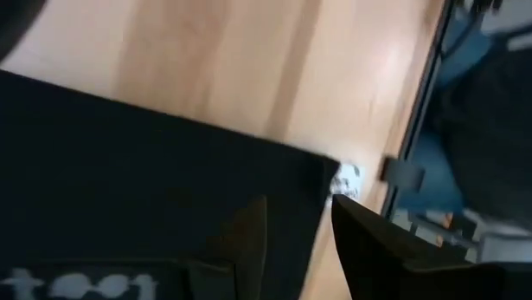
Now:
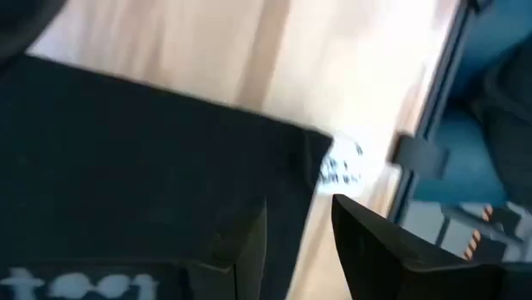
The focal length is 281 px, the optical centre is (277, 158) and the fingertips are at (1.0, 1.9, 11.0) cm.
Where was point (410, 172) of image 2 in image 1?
[394, 187]
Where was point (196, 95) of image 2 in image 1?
[231, 128]
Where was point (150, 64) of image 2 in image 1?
[202, 105]
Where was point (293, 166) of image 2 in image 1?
[307, 186]
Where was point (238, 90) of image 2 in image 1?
[265, 126]
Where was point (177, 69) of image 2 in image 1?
[221, 109]
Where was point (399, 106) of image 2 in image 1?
[385, 134]
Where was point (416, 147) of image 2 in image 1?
[399, 167]
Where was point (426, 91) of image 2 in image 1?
[406, 121]
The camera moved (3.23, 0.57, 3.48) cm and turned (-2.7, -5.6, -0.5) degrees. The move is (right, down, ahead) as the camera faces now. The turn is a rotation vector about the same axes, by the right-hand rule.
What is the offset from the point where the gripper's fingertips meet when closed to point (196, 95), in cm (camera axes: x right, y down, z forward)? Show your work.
Same point in image 1: (231, 128)
Lens distortion: small
With the camera's turn undone = (231, 128) rotated by (2.7, 5.6, 0.5) degrees = (259, 115)
Disparity in x = 259 - 196 = 63 px
Pixels from centre = 259 - 277 = -18 px
Depth = (focal length · move right - pixels from centre · move ahead) / disparity = (281 · 3.23 - (-18) · 3.48) / 63 = (907.63 - (-62.64)) / 63 = 970.27 / 63 = 15.4 cm
Right of the camera = (x - centre x) · depth / focal length = (196 - 277) · 15.4 / 281 = -4.4 cm
Down from the camera = (y - centre y) · depth / focal length = (95 - 158) · 15.4 / 281 = -3.5 cm
From the fingertips = (right, down, depth) - fingertips = (-4.4, -3.5, 15.4) - (1.0, 1.9, 11.0) = (-5.4, -5.4, 4.4) cm
Between the fingers? no
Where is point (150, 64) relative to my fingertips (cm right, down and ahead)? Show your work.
Same point in image 1: (202, 105)
Lens distortion: small
With the camera's turn undone = (202, 105) rotated by (2.7, 5.6, 0.5) degrees = (231, 92)
Disparity in x = 231 - 150 = 81 px
Pixels from centre = 231 - 277 = -46 px
Depth = (focal length · move right - pixels from centre · move ahead) / disparity = (281 · 3.23 - (-46) · 3.48) / 81 = (907.63 - (-160.08)) / 81 = 1067.71 / 81 = 13.2 cm
Right of the camera = (x - centre x) · depth / focal length = (150 - 277) · 13.2 / 281 = -6.0 cm
Down from the camera = (y - centre y) · depth / focal length = (64 - 158) · 13.2 / 281 = -4.4 cm
From the fingertips = (right, down, depth) - fingertips = (-6.0, -4.4, 13.2) - (1.0, 1.9, 11.0) = (-7.0, -6.3, 2.2) cm
Between the fingers? no
